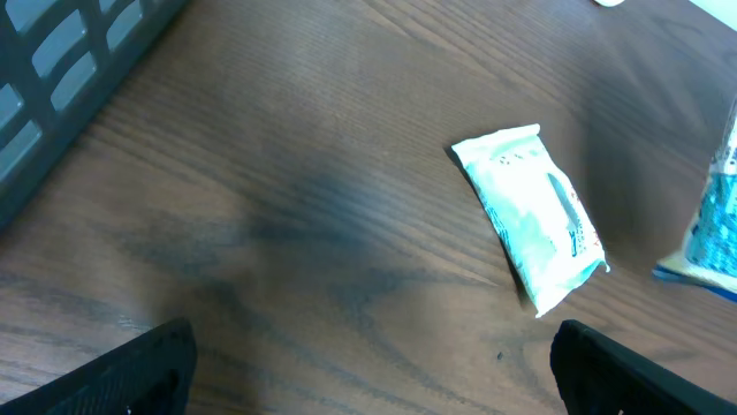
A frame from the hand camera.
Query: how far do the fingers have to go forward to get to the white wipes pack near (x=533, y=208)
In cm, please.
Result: 14.9
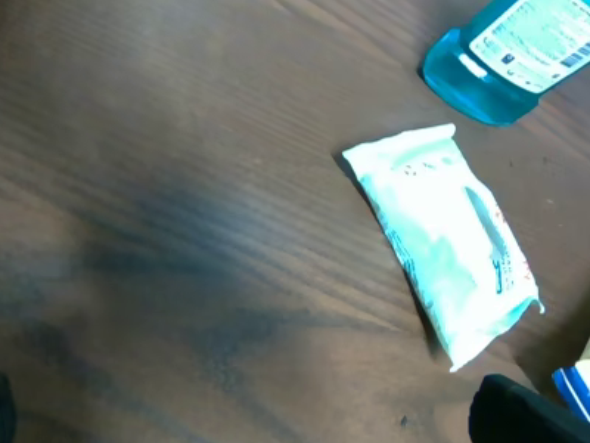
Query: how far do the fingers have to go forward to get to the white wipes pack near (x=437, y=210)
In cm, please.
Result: 15.1
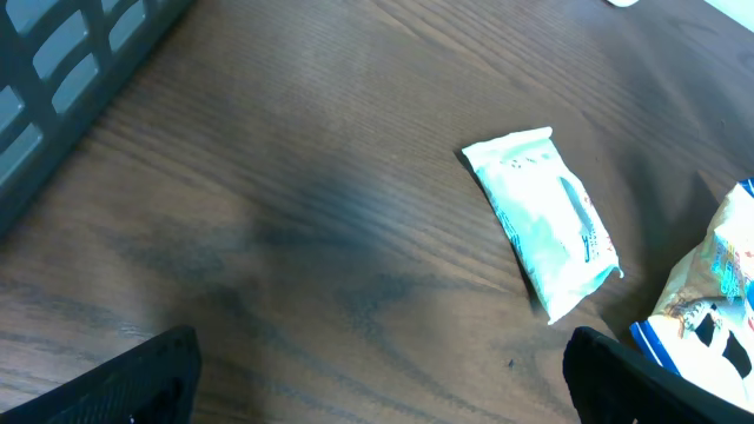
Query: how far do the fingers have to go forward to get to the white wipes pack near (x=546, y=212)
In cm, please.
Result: 14.9
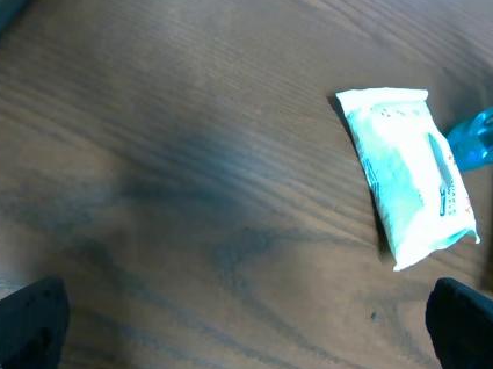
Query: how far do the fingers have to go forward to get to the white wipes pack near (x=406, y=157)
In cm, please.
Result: 14.7
